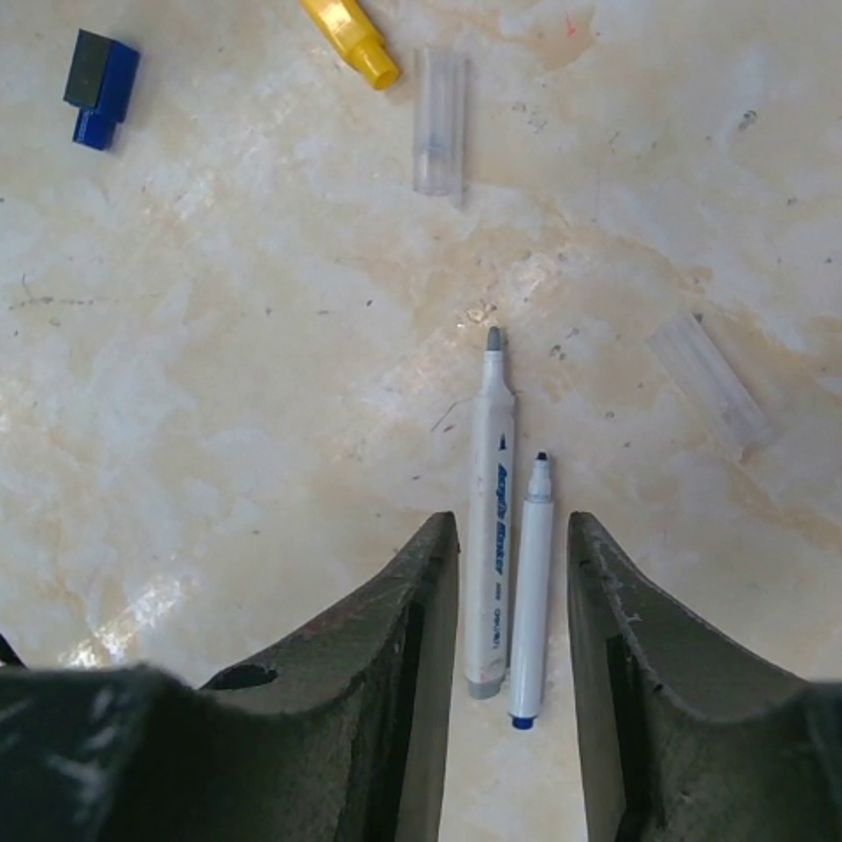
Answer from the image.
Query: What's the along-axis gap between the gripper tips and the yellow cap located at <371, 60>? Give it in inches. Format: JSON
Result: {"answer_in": 5.5}
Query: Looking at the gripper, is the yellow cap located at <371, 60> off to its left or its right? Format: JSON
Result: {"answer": "left"}
